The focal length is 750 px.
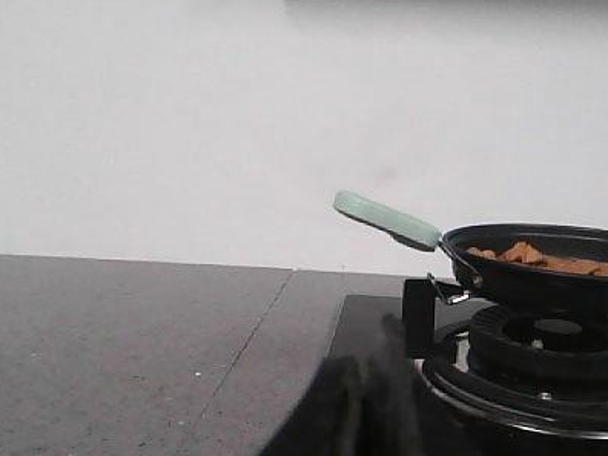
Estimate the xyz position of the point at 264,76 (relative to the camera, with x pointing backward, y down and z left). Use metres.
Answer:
(-0.731, -0.145, 0.037)

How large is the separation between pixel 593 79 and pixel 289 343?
1.267ft

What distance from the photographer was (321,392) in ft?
0.366

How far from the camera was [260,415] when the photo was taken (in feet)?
1.398

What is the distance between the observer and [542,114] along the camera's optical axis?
2.303 ft

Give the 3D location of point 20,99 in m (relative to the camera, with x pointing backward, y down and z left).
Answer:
(-0.766, -0.125, 0.272)

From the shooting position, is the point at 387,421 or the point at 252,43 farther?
the point at 252,43

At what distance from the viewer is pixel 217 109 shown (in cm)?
74.3

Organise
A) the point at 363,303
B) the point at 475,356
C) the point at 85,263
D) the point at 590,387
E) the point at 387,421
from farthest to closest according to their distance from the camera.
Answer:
the point at 85,263, the point at 363,303, the point at 475,356, the point at 590,387, the point at 387,421

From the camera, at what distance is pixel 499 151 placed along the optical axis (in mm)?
715

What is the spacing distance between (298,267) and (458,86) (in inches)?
9.40

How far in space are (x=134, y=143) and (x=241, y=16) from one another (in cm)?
16.3

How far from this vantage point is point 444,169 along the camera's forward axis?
726 mm

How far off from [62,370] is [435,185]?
391 millimetres

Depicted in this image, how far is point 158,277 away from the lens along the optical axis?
0.727 m

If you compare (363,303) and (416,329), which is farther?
(363,303)

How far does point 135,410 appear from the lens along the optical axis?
432 mm

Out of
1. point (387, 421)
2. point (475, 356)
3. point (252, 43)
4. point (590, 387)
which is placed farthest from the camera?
point (252, 43)

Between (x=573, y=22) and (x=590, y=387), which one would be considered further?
(x=573, y=22)

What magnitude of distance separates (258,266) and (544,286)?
16.66 inches

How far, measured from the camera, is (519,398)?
15.81 inches

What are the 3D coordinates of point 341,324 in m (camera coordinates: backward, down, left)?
(-0.583, 0.075, -0.029)

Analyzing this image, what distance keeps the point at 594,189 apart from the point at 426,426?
67.0 cm
